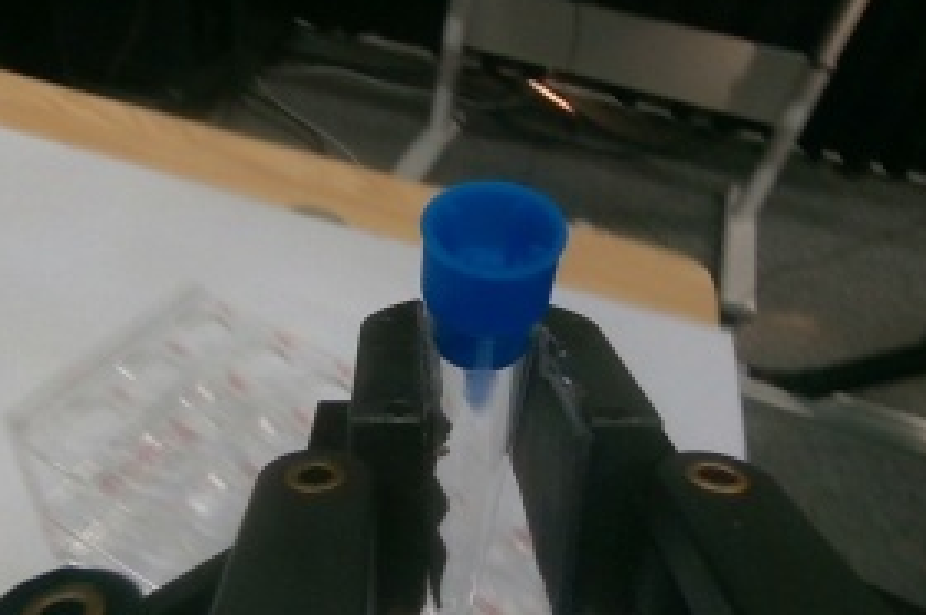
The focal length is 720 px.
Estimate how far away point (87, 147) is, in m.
0.479
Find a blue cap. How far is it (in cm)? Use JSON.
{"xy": [497, 358], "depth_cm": 7.7}
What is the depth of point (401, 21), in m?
2.146
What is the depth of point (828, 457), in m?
1.186
